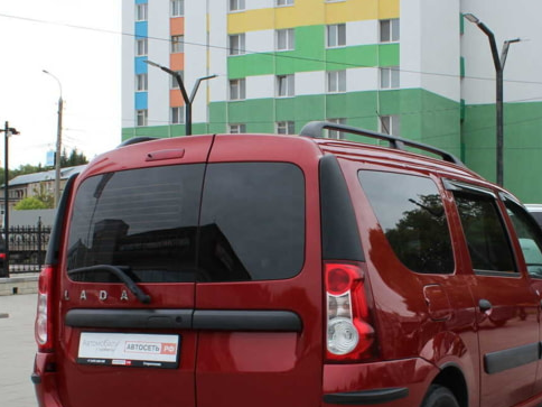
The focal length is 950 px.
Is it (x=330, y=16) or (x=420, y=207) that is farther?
(x=330, y=16)

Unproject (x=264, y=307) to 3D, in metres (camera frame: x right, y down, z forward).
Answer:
(-0.03, 0.43, 3.92)

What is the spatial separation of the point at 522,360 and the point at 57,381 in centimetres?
257

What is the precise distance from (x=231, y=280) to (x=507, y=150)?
41.7 m

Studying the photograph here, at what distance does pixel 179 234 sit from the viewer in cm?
420

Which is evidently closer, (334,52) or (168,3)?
(334,52)

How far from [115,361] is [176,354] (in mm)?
337

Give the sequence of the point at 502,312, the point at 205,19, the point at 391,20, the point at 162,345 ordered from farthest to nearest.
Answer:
the point at 205,19 → the point at 391,20 → the point at 502,312 → the point at 162,345

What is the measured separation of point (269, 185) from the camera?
4.10 metres

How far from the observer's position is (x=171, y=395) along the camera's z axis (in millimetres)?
4061

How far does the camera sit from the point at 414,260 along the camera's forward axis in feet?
14.1

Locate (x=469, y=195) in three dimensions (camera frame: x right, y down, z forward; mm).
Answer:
(1122, -46, 5305)

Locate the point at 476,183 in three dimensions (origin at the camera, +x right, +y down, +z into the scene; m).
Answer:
(1.20, -0.12, 5.50)

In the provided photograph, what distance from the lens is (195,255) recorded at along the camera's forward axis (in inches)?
163

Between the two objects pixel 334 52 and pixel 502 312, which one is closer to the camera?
pixel 502 312

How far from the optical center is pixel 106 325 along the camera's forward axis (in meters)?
4.29

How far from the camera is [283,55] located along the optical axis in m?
44.3

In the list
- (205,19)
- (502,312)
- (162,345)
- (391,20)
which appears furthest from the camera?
(205,19)

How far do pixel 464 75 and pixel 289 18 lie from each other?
28.7ft

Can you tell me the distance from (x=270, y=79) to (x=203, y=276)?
41062 mm

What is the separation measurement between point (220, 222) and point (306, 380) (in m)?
0.80

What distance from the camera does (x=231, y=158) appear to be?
420cm

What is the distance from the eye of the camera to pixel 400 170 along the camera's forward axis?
460 cm
